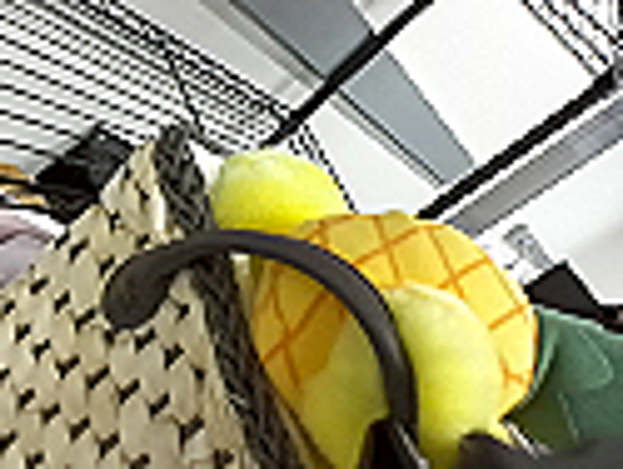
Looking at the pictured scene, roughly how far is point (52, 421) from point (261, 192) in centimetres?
15.3

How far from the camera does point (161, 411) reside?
7.01 inches

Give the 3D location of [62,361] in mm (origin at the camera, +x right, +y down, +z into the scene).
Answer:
(-125, 64, 229)

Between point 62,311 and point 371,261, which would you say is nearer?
point 371,261

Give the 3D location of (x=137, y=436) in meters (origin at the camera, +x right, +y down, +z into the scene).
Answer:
(-0.071, 0.082, 0.183)

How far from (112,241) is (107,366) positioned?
6.3 cm

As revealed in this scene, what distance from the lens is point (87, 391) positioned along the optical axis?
0.689 feet

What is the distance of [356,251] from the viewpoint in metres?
0.15

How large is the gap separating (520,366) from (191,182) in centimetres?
15.7

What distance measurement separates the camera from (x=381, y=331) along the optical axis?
119 mm

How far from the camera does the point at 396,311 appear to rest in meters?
0.13

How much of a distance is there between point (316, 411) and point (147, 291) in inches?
3.58

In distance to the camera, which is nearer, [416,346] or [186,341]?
[416,346]

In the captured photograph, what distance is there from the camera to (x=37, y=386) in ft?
0.77

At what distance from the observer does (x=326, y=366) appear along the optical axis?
0.14 m

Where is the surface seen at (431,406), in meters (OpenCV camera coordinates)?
(0.031, 0.045, 0.113)

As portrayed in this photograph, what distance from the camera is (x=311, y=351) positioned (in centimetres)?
14.2

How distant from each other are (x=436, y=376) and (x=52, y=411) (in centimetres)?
20.1

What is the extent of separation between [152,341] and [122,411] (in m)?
0.03

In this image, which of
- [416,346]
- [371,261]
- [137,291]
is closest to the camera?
[416,346]

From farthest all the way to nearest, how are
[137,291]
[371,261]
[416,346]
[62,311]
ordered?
[62,311] → [137,291] → [371,261] → [416,346]

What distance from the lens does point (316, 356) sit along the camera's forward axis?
5.54 inches
